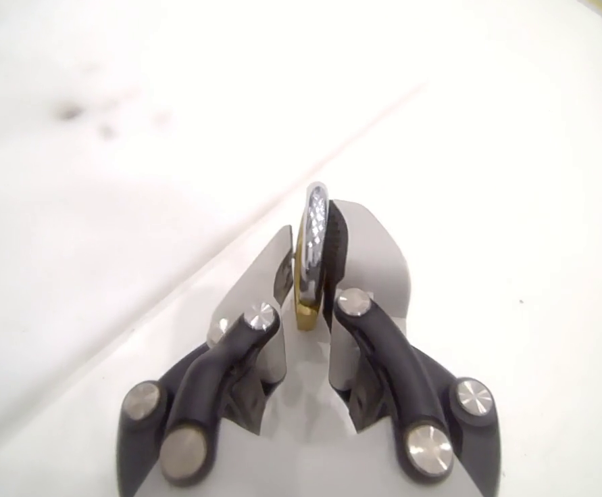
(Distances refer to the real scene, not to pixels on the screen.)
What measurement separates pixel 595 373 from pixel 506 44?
237 millimetres

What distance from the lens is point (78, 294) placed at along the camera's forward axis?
0.141 metres

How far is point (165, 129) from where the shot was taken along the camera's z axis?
175 mm

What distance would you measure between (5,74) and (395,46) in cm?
24.6

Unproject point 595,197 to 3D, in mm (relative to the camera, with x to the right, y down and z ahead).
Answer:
(183, -32, 185)

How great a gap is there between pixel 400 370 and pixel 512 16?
0.325 m

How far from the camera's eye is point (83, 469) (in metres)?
0.120

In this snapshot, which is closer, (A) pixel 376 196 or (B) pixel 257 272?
(B) pixel 257 272

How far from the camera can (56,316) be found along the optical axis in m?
0.137

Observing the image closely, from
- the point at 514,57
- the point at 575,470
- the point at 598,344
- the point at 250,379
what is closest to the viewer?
the point at 250,379

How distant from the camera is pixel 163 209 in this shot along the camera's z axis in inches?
6.23

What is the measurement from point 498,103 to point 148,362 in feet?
0.835

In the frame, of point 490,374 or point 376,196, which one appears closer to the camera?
point 490,374

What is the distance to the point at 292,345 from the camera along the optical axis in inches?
5.60

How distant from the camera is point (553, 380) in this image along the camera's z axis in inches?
5.72

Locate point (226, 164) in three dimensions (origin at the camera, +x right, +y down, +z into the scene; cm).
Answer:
(-3.9, -4.4, 17.1)

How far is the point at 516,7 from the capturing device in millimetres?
253
